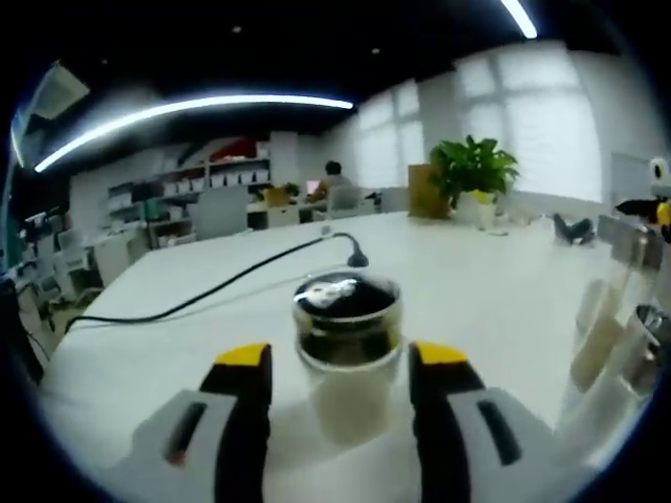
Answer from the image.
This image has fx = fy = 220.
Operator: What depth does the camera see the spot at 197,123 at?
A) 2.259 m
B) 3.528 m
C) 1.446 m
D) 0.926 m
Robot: B)
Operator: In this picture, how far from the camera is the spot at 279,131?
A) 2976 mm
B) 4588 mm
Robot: B)
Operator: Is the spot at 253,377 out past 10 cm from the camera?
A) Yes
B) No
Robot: B)
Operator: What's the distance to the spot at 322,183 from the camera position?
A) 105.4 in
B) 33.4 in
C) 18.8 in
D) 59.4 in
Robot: A)
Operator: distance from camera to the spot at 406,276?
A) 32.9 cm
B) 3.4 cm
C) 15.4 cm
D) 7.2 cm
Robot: A)
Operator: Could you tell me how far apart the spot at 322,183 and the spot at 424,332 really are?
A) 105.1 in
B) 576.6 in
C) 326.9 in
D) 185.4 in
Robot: A)
